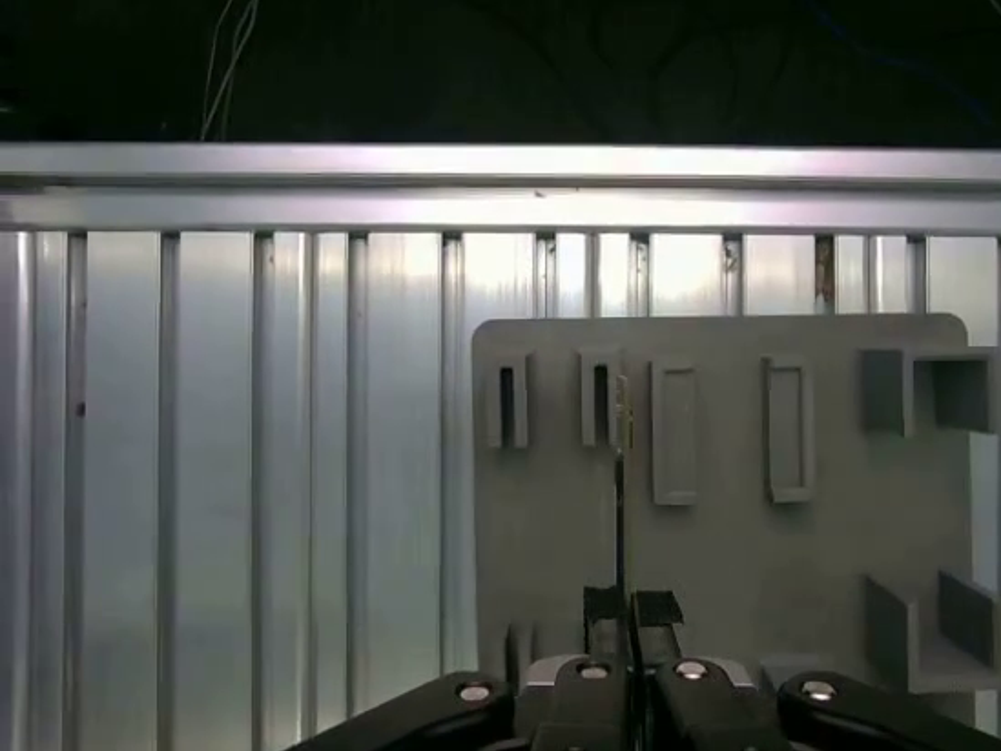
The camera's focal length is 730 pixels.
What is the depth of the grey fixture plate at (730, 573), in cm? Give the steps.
Physical size ≈ 20.6 cm
Opposite edges: (476, 509), (968, 503)
Size in pixels = √((968 - 476)² + (509 - 503)²) = 492 px
Depth = focal length × physical size / size in pixels = 730 × 20.6 / 492 = 30.6 cm
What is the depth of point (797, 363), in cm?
28.9
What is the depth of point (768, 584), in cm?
29.8
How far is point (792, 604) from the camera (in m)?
0.298
